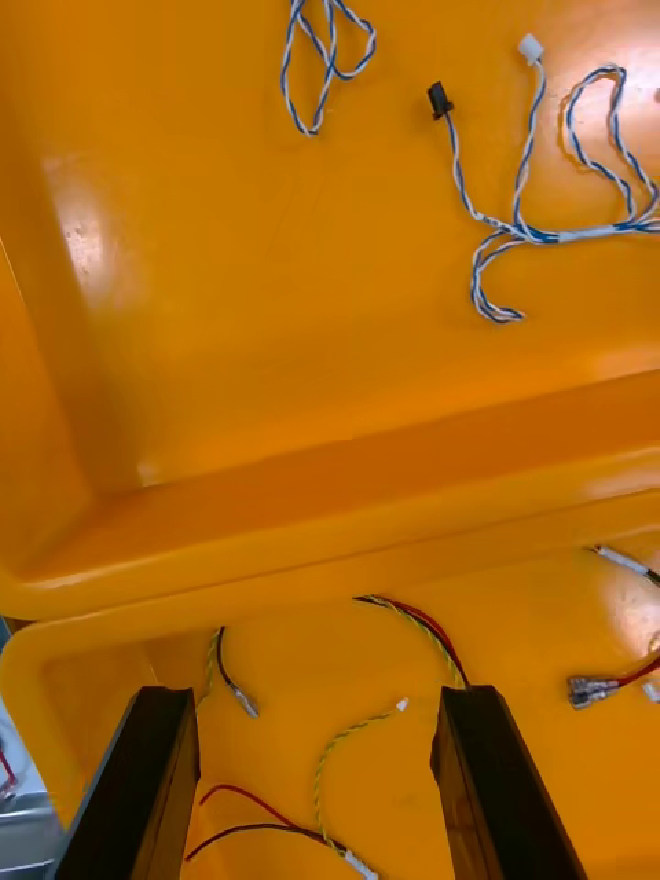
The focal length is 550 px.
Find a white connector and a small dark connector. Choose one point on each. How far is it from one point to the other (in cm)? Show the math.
White connector: at (530, 47), depth: about 18.6 cm
Small dark connector: at (439, 99), depth: about 18.6 cm
Difference in the image plane: about 3.7 cm
Depth difference = 18.6 - 18.6 = 0.0 cm
Straight-line distance = sqrt(difference in the image plane^2 + depth difference^2) = sqrt(3.7^2 + 0.0^2) = 3.7 cm
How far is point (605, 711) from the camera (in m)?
0.265
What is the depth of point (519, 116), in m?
0.195
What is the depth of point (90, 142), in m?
0.202
